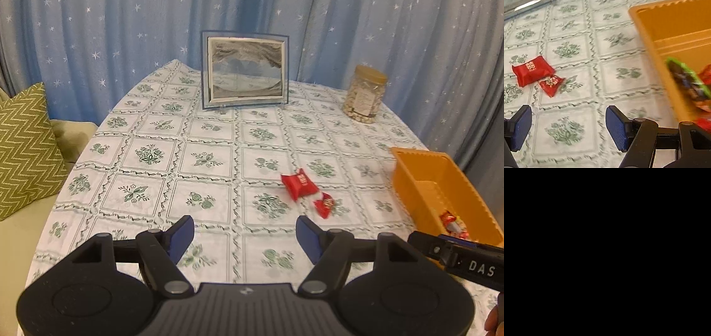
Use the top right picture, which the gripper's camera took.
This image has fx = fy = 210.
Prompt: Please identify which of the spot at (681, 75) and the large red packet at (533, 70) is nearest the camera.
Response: the spot at (681, 75)

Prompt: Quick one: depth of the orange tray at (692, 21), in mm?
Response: 369 mm

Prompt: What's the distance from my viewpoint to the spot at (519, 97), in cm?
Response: 33.4 cm

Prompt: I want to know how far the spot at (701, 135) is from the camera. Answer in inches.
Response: 3.3 in

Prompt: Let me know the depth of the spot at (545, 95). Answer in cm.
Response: 33.2 cm

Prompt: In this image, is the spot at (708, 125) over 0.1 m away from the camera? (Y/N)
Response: Y

